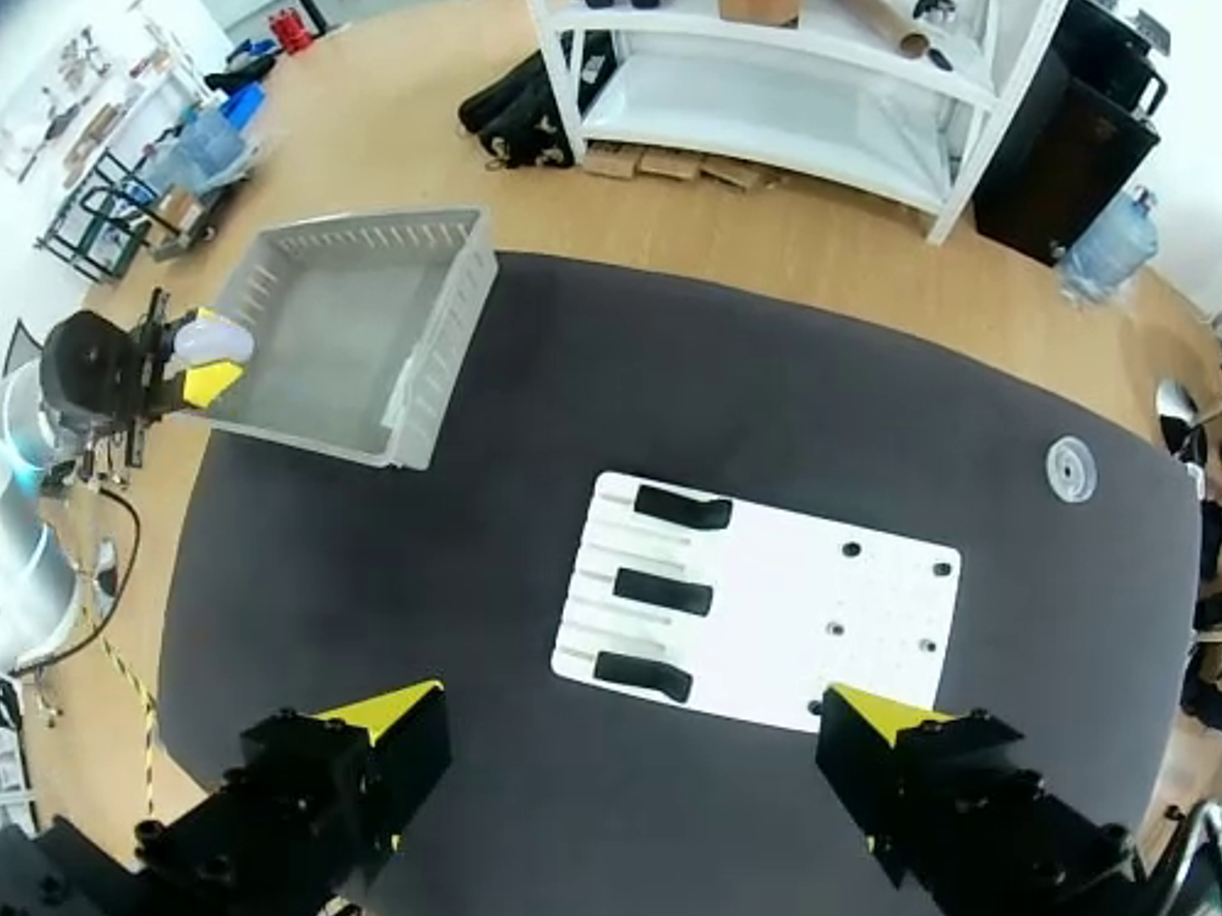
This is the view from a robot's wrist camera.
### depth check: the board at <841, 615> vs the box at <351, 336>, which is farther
box

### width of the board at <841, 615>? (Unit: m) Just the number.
0.159

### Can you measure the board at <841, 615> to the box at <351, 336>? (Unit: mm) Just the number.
531

